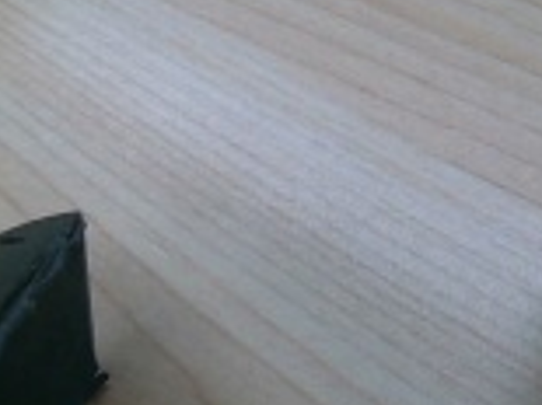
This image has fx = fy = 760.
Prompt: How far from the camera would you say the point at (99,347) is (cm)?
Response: 10.6 cm

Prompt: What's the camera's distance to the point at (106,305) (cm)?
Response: 10.9 cm

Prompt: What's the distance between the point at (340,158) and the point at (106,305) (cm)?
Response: 4.2 cm

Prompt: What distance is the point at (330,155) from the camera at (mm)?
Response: 121 mm

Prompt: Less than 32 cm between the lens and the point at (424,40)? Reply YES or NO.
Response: YES

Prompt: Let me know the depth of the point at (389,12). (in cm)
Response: 13.6 cm

